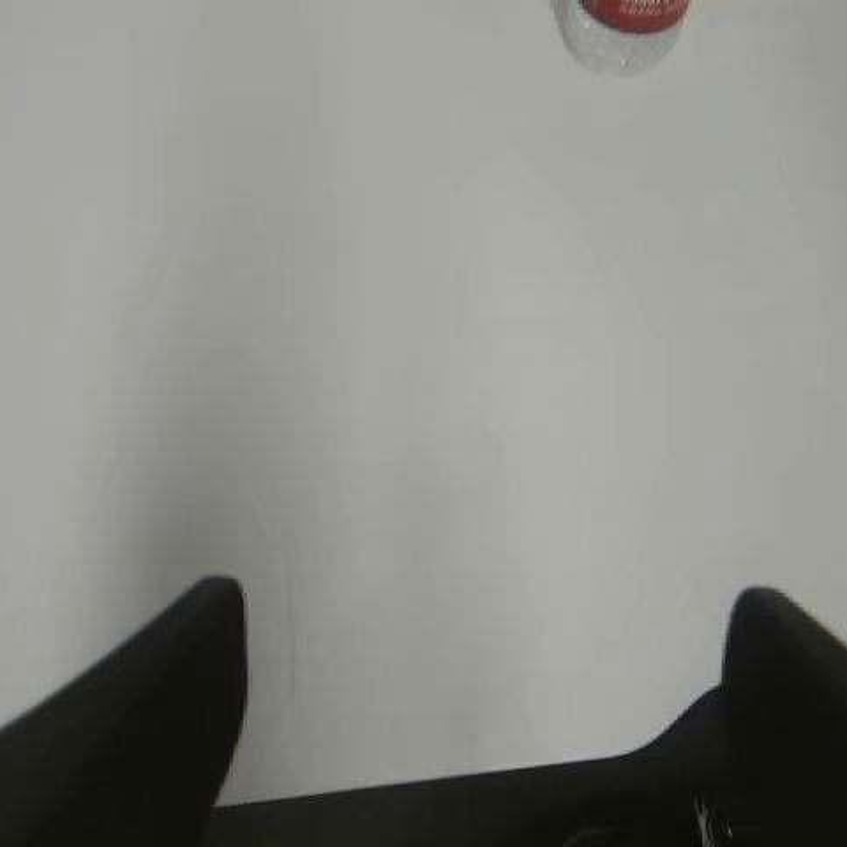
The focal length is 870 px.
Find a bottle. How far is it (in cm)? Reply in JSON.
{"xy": [616, 36], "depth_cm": 47.3}
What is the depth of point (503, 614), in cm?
37.6
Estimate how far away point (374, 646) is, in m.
0.368
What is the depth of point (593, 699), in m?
0.365
